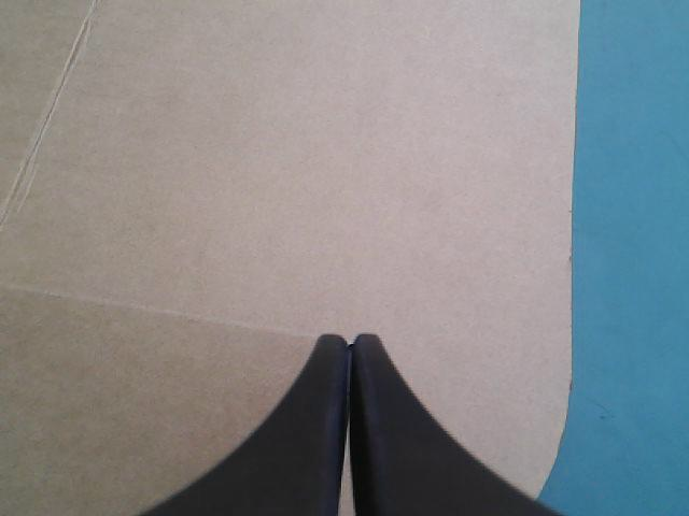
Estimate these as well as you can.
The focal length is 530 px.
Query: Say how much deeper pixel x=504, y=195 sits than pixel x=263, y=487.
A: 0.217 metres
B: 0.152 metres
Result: A: 0.217 metres
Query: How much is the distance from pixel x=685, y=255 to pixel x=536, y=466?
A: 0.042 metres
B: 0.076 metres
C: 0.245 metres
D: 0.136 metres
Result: D: 0.136 metres
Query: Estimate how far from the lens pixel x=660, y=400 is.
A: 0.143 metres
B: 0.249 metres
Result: B: 0.249 metres
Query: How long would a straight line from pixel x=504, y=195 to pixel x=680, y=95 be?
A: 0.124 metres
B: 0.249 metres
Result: A: 0.124 metres
